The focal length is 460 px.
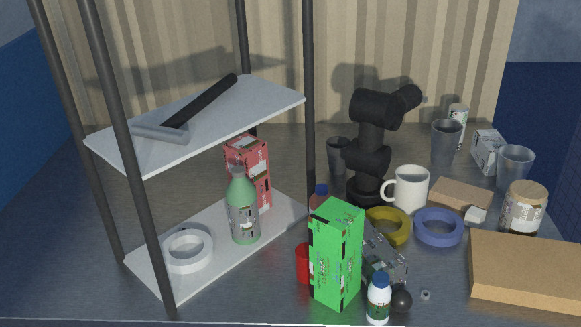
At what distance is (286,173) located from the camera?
127.2 centimetres

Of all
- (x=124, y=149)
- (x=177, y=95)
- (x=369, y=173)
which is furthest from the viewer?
(x=177, y=95)

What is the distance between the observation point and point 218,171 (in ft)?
4.24

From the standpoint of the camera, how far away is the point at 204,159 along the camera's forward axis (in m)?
1.35

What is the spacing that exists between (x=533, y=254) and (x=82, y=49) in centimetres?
135.3

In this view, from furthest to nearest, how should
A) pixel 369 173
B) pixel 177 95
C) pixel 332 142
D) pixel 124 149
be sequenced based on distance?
pixel 177 95, pixel 332 142, pixel 369 173, pixel 124 149

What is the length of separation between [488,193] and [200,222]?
0.70 m

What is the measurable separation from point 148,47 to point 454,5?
90.6 centimetres

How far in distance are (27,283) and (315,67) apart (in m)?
0.94

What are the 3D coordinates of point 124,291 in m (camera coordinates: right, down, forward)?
(-0.338, 0.262, 0.939)

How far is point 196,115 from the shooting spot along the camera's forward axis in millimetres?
901

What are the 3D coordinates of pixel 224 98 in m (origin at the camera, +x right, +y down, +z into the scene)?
(-0.139, -0.137, 0.963)

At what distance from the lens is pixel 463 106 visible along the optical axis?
4.178 ft

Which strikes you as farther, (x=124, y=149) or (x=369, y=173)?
(x=369, y=173)

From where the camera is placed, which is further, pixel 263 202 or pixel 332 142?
pixel 332 142

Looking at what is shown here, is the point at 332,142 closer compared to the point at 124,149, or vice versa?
the point at 124,149

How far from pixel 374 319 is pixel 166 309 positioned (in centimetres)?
39.0

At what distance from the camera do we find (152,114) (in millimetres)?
912

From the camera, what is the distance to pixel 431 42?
134.7 centimetres

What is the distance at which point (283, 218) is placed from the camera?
1098 millimetres

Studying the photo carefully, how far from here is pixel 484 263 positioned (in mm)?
912

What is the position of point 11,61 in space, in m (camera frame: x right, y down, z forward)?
(-0.742, -0.270, 1.224)

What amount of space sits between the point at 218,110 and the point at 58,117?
0.79 metres
